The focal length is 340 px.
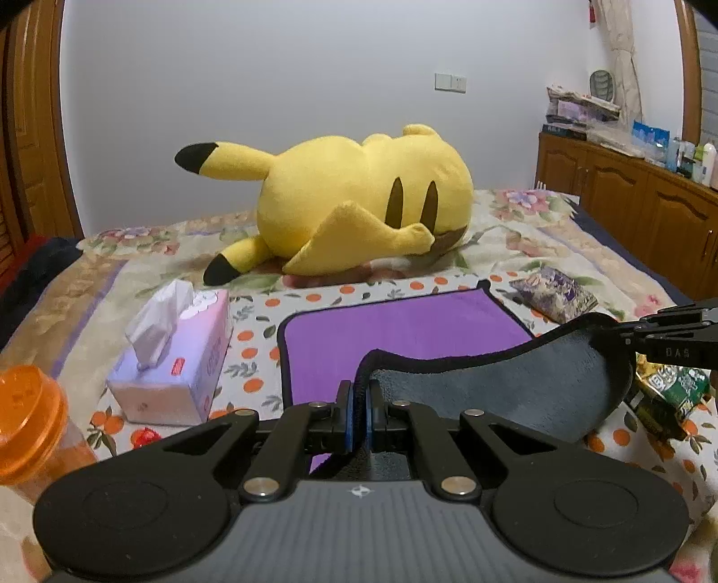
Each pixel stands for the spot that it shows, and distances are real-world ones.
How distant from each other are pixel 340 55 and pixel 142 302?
1402 millimetres

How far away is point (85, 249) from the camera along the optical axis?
591 millimetres

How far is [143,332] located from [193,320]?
8.7 cm

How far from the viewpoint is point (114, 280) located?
0.52 m

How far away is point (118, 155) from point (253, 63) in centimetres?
80.1

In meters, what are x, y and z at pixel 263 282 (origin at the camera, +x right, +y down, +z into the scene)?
(-0.159, -0.045, 0.526)

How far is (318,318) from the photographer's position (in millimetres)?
415

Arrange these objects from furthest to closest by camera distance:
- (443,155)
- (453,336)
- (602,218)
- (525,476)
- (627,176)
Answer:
(602,218), (627,176), (443,155), (453,336), (525,476)

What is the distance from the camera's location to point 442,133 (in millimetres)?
1510

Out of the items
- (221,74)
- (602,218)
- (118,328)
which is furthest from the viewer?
(602,218)

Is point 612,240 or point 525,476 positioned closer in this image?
point 525,476

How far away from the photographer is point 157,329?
0.792ft

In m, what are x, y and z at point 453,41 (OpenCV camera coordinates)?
(0.466, -1.360, 1.230)

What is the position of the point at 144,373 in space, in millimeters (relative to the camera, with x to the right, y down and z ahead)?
(-190, 55, 244)

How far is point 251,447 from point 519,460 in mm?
70

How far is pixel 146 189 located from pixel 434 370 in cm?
172.0

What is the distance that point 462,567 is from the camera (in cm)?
3.8

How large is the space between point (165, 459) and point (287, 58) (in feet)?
5.38

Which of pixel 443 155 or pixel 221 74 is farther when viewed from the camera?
pixel 221 74

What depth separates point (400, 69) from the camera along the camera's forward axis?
1.29 meters

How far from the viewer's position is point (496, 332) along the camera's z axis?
15.23 inches

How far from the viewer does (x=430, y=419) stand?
92 millimetres

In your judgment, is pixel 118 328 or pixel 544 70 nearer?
pixel 118 328
